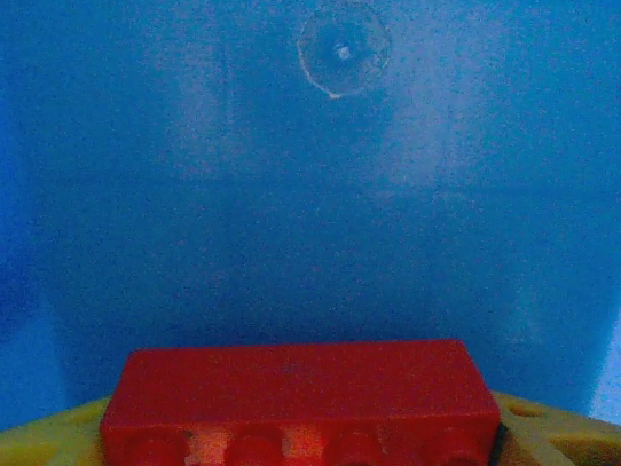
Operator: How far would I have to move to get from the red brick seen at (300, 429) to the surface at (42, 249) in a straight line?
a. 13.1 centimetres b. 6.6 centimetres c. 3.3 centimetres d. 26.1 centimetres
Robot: b. 6.6 centimetres
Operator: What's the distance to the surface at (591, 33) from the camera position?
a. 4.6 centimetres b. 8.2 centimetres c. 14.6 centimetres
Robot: b. 8.2 centimetres
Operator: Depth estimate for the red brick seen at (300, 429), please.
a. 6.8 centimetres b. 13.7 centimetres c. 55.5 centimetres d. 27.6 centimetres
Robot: a. 6.8 centimetres
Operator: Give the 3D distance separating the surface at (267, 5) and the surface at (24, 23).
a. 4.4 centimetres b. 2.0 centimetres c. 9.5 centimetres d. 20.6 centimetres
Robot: a. 4.4 centimetres
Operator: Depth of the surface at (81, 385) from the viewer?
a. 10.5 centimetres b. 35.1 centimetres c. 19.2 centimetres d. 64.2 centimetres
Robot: a. 10.5 centimetres
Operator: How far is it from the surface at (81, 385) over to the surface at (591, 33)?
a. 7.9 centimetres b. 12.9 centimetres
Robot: b. 12.9 centimetres
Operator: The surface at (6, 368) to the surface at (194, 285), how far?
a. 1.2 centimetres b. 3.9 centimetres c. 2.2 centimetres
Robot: b. 3.9 centimetres
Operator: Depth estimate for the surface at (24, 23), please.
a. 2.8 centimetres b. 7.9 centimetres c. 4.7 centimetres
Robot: b. 7.9 centimetres
